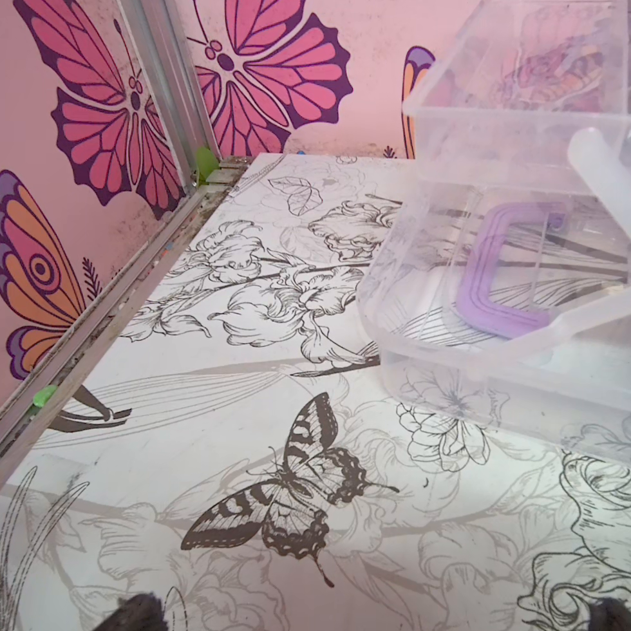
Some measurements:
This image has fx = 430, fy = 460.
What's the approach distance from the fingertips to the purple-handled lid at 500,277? about 21.4 cm
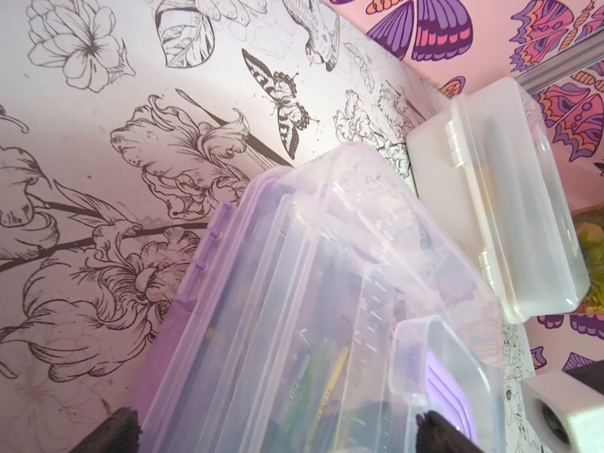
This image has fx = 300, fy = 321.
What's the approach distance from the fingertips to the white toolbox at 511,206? about 26.4 cm
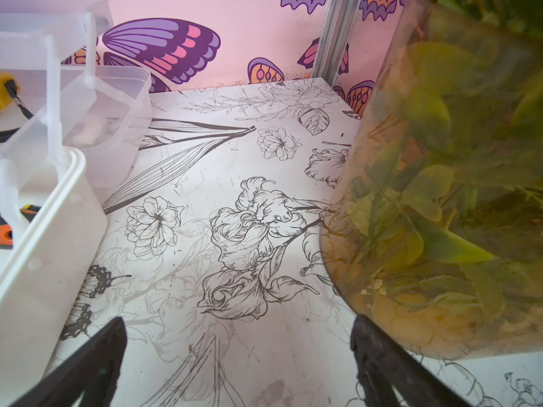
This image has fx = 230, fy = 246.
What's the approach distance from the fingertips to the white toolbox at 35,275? about 3.4 cm
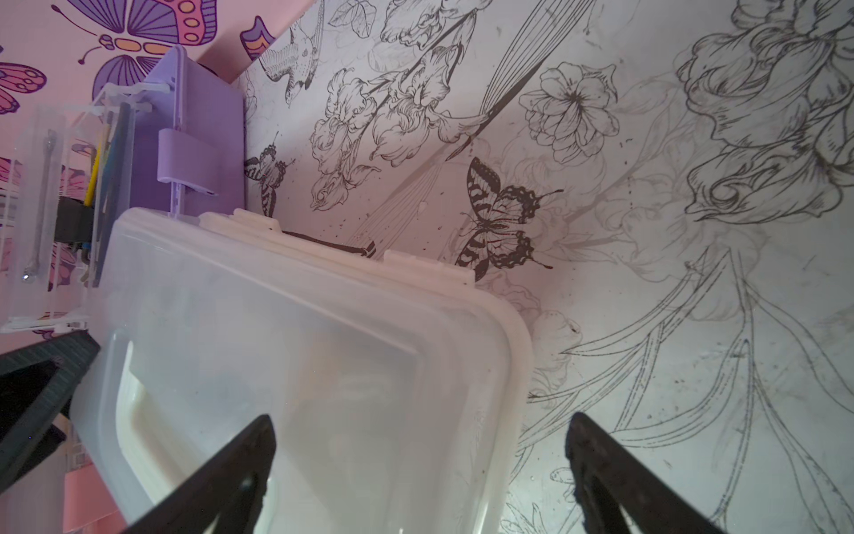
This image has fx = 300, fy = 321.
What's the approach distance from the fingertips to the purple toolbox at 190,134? about 25.5 cm
